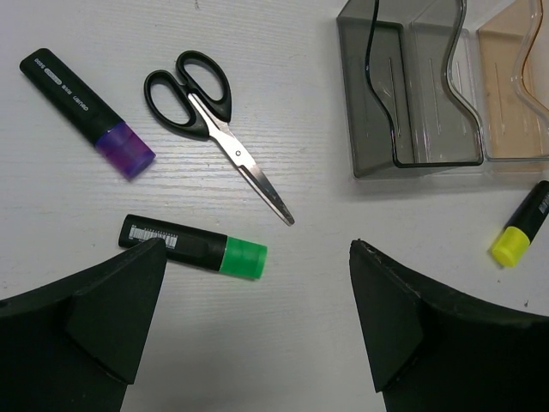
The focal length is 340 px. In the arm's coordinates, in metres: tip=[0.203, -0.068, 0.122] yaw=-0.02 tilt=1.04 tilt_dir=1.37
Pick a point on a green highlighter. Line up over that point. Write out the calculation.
Green highlighter: at (204, 249)
Going straight down, the gripper lands at: (220, 248)
Error right in the image ≈ -0.011 m
Error up in the image ≈ -0.001 m
Image right, in the arm's axes = (cos(yaw), sin(yaw)) = (cos(-0.02), sin(-0.02)) = (1.000, -0.020)
Image up, in the arm's axes = (-sin(yaw), cos(yaw)) = (0.020, 1.000)
Move = error right × image right + error up × image up = -0.011 × (1.000, -0.020) + (-0.001) × (0.020, 1.000) = (-0.011, -0.001) m
Target = tip + move = (0.203, -0.068) + (-0.011, -0.001) = (0.192, -0.069) m
Distance to move = √((-0.011)² + (-0.001)²) = 0.011 m
Lined up to begin with (within 0.02 m)? 0.011 < 0.02, so yes
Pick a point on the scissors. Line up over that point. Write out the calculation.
Scissors: at (208, 120)
Going straight down, the gripper lands at: (220, 248)
Error right in the image ≈ -0.010 m
Error up in the image ≈ 0.098 m
Image right, in the arm's axes = (cos(yaw), sin(yaw)) = (cos(-0.02), sin(-0.02)) = (1.000, -0.020)
Image up, in the arm's axes = (-sin(yaw), cos(yaw)) = (0.020, 1.000)
Move = error right × image right + error up × image up = -0.010 × (1.000, -0.020) + 0.098 × (0.020, 1.000) = (-0.008, 0.098) m
Target = tip + move = (0.203, -0.068) + (-0.008, 0.098) = (0.195, 0.030) m
Distance to move = √((-0.008)² + 0.098²) = 0.098 m
Lined up to begin with (within 0.02 m)? 0.098 ≥ 0.02, so no
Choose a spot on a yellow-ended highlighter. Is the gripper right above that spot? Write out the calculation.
Yellow-ended highlighter: at (527, 221)
Going straight down, the gripper lands at: (220, 248)
Error right in the image ≈ 0.300 m
Error up in the image ≈ 0.028 m
Image right, in the arm's axes = (cos(yaw), sin(yaw)) = (cos(-0.02), sin(-0.02)) = (1.000, -0.020)
Image up, in the arm's axes = (-sin(yaw), cos(yaw)) = (0.020, 1.000)
Move = error right × image right + error up × image up = 0.300 × (1.000, -0.020) + 0.028 × (0.020, 1.000) = (0.301, 0.022) m
Target = tip + move = (0.203, -0.068) + (0.301, 0.022) = (0.504, -0.046) m
Distance to move = √(0.301² + 0.022²) = 0.302 m
Lined up (within 0.02 m)? 0.302 ≥ 0.02, so no
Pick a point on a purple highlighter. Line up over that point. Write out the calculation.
Purple highlighter: at (101, 126)
Going straight down, the gripper lands at: (220, 248)
Error right in the image ≈ -0.084 m
Error up in the image ≈ 0.081 m
Image right, in the arm's axes = (cos(yaw), sin(yaw)) = (cos(-0.02), sin(-0.02)) = (1.000, -0.020)
Image up, in the arm's axes = (-sin(yaw), cos(yaw)) = (0.020, 1.000)
Move = error right × image right + error up × image up = -0.084 × (1.000, -0.020) + 0.081 × (0.020, 1.000) = (-0.082, 0.083) m
Target = tip + move = (0.203, -0.068) + (-0.082, 0.083) = (0.121, 0.015) m
Distance to move = √((-0.082)² + 0.083²) = 0.117 m
Lined up to begin with (within 0.02 m)? 0.117 ≥ 0.02, so no
